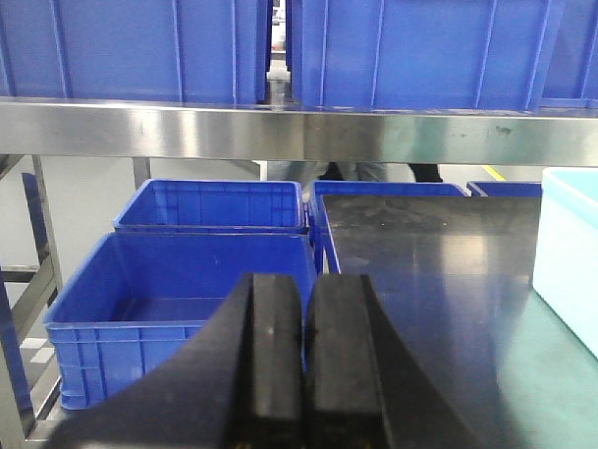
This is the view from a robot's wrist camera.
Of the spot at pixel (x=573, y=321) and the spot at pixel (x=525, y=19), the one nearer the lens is the spot at pixel (x=573, y=321).
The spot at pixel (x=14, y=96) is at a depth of 56.0 cm.
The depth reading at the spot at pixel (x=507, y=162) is 59.7 cm.
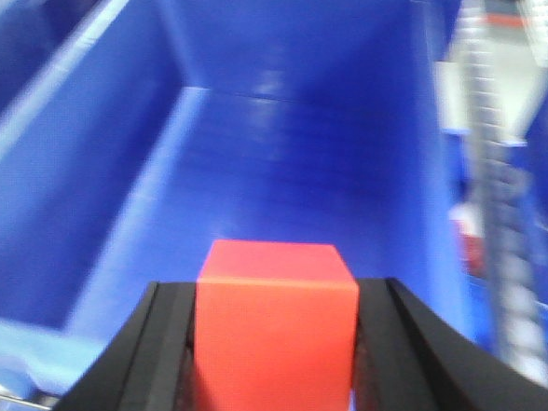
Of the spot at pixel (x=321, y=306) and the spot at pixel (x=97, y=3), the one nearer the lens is the spot at pixel (x=321, y=306).
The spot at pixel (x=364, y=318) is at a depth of 11.4 cm.
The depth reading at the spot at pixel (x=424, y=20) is 48.9 cm.
